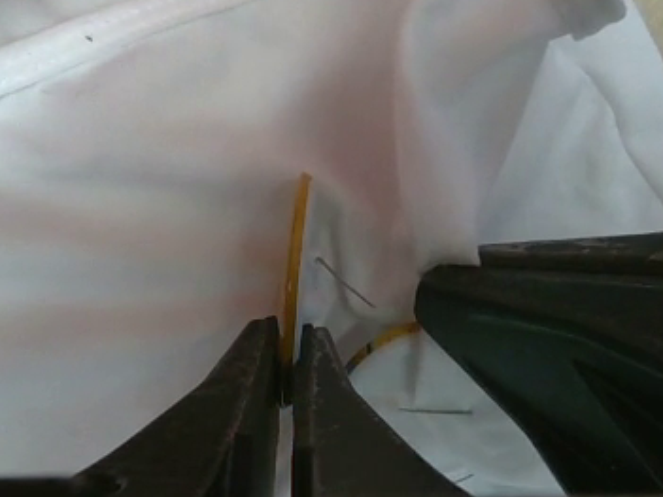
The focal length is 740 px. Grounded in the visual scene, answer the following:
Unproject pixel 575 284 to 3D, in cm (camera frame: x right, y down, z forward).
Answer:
(3.3, 0.5, 10.0)

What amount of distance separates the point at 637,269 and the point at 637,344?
0.017 m

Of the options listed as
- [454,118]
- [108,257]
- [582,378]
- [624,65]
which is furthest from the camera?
[624,65]

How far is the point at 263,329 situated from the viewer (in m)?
0.138

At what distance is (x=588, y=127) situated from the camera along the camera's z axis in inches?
6.65

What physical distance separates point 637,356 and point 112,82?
10.9cm

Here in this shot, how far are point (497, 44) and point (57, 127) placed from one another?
0.280 feet

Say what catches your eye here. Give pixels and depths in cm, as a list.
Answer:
- brooch (297, 256): 15.2 cm

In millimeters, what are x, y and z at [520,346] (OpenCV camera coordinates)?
(27, 14, 106)

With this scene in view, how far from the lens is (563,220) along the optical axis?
169 millimetres

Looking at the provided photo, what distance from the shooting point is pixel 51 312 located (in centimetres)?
14.7

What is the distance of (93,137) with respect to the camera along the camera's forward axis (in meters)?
0.145

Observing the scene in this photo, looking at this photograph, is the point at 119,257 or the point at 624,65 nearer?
the point at 119,257

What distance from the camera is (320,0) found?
6.00 inches

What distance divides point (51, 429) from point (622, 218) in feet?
0.440

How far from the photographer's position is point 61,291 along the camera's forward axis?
0.483 feet

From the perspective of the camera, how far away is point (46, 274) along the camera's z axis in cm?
14.6

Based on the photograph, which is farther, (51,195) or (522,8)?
(51,195)
